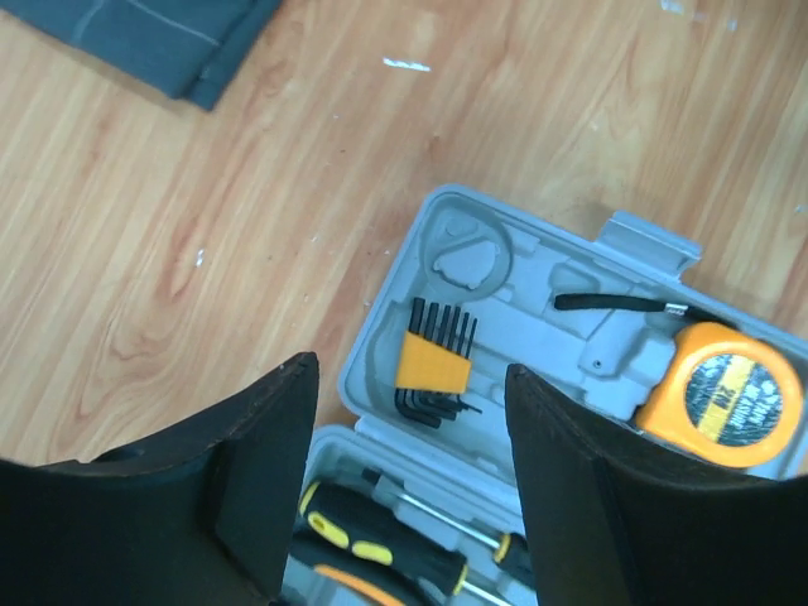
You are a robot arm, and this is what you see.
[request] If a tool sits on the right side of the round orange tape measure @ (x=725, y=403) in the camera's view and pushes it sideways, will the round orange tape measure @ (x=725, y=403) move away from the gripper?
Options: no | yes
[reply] no
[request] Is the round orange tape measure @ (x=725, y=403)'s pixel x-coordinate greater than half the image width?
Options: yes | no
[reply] yes
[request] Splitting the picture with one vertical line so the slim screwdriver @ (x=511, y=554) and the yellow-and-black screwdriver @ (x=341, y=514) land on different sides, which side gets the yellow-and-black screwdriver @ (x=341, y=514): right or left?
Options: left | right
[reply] left
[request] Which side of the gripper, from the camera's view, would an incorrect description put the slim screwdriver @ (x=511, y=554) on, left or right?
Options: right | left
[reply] left
